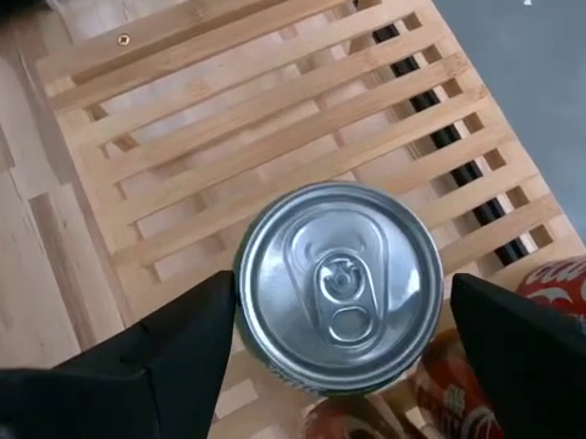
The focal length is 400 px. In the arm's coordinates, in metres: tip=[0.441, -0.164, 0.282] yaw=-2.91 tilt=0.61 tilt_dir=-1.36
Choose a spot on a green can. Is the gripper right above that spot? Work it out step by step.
Green can: at (340, 287)
Where the gripper would land: (355, 285)
Gap right in the image ≈ -0.004 m
Gap up in the image ≈ -0.001 m
Image right, in the arm's axes = (cos(yaw), sin(yaw)) = (cos(-2.91), sin(-2.91)) = (-0.973, -0.230)
Image up, in the arm's axes = (-sin(yaw), cos(yaw)) = (0.230, -0.973)
Move = gap right · image right + gap up · image up = -0.004 · (-0.973, -0.230) + (-0.001) · (0.230, -0.973) = (0.004, 0.002) m
Goal = tip + move = (0.441, -0.164) + (0.004, 0.002) = (0.445, -0.162) m
Distance to move = √(0.004² + 0.002²) = 0.004 m
Lined up (within 0.02 m)? 0.004 < 0.02, so yes
